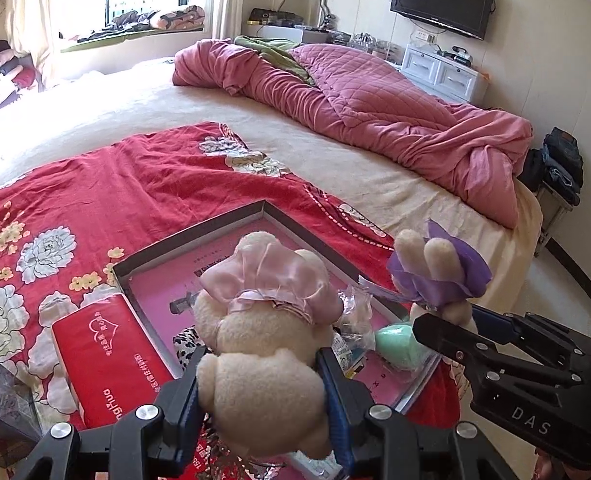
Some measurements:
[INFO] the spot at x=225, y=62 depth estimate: 33.2 inches
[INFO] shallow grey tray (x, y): x=190, y=237
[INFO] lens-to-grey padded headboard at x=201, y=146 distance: not in the image
